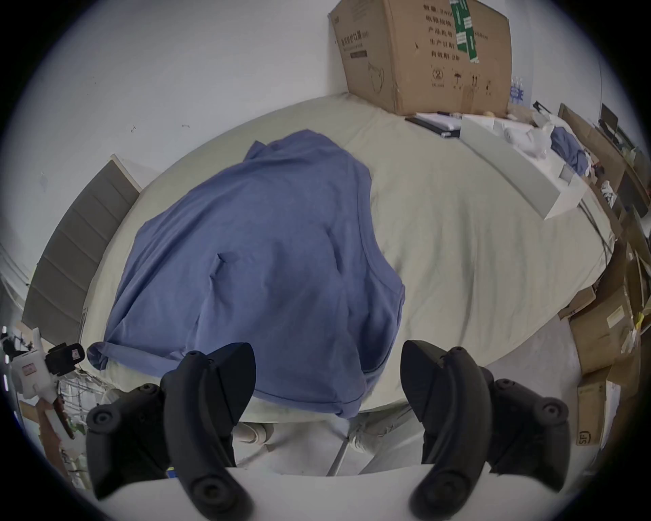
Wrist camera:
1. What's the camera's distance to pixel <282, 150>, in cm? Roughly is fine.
The depth is 36 cm.
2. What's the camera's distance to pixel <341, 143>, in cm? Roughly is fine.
That's 37 cm.
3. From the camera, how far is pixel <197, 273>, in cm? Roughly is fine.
25 cm or so.
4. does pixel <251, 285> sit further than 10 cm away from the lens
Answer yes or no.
Yes
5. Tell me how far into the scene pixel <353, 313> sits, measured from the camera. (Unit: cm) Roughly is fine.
Close to 18 cm.
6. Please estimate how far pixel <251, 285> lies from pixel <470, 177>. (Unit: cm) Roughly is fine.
I'd say 37 cm.
